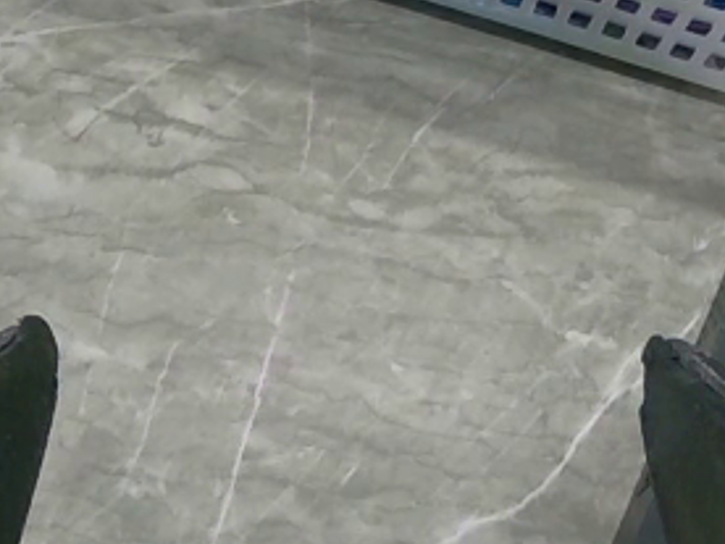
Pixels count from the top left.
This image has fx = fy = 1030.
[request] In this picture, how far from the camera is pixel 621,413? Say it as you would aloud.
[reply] twenty-five centimetres
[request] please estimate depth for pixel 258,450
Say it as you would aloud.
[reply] twenty-four centimetres
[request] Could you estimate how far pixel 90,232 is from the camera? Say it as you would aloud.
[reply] twenty-six centimetres
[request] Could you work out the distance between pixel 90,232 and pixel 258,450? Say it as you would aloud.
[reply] seven centimetres
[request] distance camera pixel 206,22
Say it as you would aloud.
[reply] thirty-one centimetres
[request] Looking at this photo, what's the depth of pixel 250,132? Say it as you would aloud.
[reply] twenty-nine centimetres
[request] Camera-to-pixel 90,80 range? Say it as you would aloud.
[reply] twenty-nine centimetres
